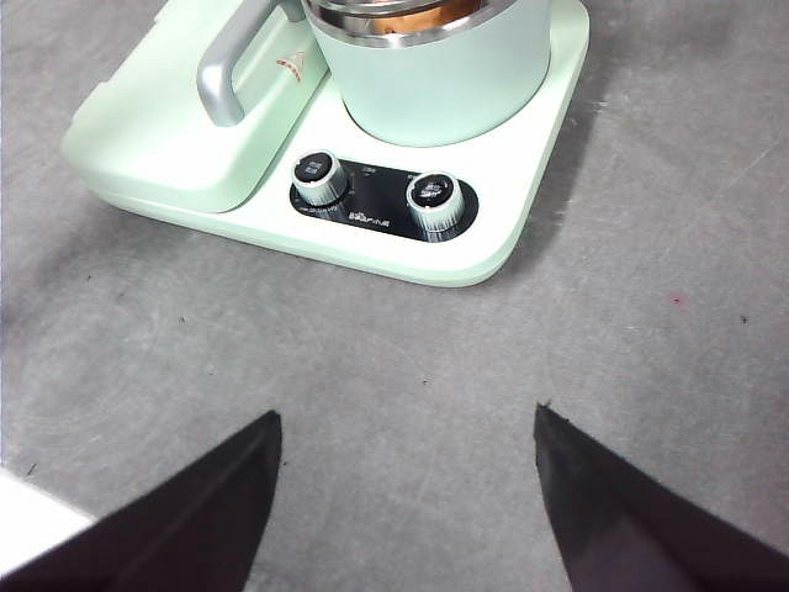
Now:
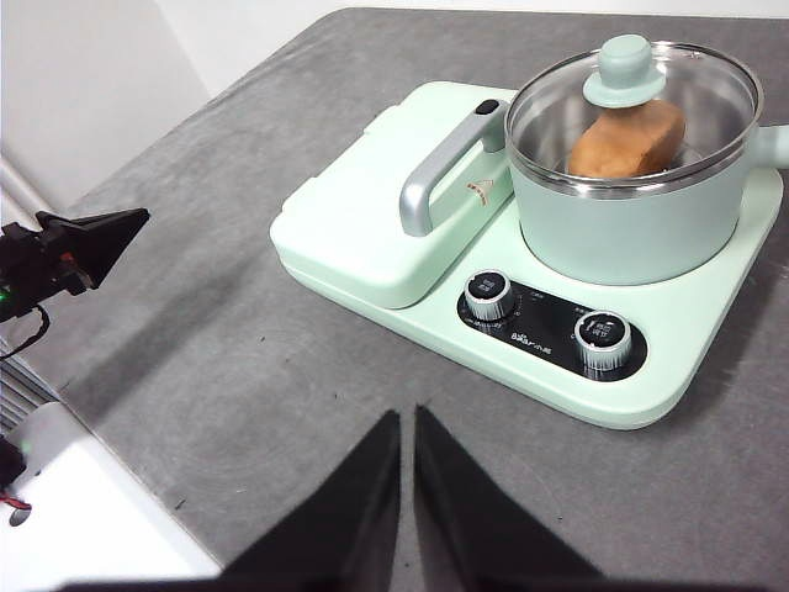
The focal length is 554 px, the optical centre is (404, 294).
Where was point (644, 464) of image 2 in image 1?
[494, 314]
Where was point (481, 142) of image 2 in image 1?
[281, 10]
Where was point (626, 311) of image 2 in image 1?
[454, 168]
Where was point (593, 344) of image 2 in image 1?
[428, 207]
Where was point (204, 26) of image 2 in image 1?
out of view
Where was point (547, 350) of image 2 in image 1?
[386, 223]
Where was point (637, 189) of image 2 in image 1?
[444, 27]
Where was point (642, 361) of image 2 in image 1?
[475, 214]
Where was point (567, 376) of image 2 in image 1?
[410, 245]
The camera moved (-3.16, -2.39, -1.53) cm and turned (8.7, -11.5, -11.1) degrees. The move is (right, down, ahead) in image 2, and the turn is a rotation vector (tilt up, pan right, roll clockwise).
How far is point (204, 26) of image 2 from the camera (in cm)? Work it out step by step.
Same point in image 1: out of view, so can't triangulate
Estimated depth: about 139.0 cm
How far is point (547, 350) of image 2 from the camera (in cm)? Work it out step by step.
Same point in image 1: (386, 223)
Lens distortion: small
Without the rotation = (386, 223) rotated by (-8.7, 11.5, 11.1) degrees = (503, 316)
Disparity in x = 503 - 547 = -44 px
Pixels from centre = 503 - 404 = 99 px
Depth = (focal length * move right - pixels from centre * move ahead) / disparity = (554 * (-3.16) - 99 * (-1.53)) / (-44) = (-1750.64 - (-151.47)) / (-44) = -1599.17 / (-44) = 36.3 cm
